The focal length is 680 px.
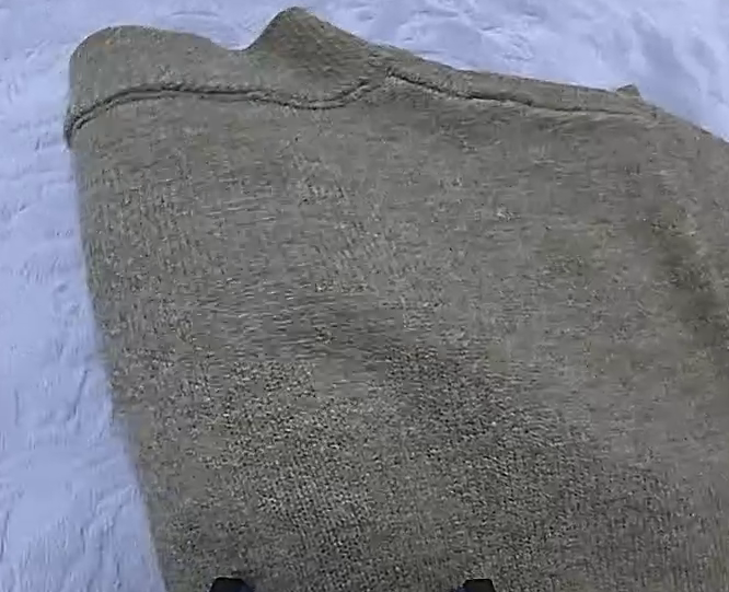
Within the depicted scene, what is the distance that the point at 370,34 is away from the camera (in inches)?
8.22

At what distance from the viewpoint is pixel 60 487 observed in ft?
0.423

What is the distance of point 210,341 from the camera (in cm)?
13.8

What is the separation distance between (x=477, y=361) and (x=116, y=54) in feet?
0.430

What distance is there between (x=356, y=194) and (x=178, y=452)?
0.238ft

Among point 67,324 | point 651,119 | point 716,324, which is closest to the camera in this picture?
point 67,324

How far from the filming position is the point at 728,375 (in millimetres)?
164

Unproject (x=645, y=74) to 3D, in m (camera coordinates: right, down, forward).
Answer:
(0.108, -0.090, 0.239)

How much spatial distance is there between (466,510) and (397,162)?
0.285 ft

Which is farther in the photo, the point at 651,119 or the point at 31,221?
the point at 651,119

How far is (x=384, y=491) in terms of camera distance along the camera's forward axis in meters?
0.128

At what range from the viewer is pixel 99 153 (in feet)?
0.524

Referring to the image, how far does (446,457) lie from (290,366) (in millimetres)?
37

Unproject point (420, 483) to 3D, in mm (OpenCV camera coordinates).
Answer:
(11, 37, 131)

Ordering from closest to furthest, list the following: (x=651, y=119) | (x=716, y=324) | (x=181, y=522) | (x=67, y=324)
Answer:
(x=181, y=522) → (x=67, y=324) → (x=716, y=324) → (x=651, y=119)

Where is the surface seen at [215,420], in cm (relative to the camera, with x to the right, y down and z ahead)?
(-3.0, 2.5, 13.1)

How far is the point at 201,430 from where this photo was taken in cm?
13.1

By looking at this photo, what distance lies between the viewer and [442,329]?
0.480 feet

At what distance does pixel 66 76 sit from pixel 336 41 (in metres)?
0.078

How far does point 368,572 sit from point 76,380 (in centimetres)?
7.7

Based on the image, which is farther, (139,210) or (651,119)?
(651,119)

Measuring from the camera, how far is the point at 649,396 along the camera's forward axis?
156mm

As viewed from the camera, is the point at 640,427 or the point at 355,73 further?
the point at 355,73
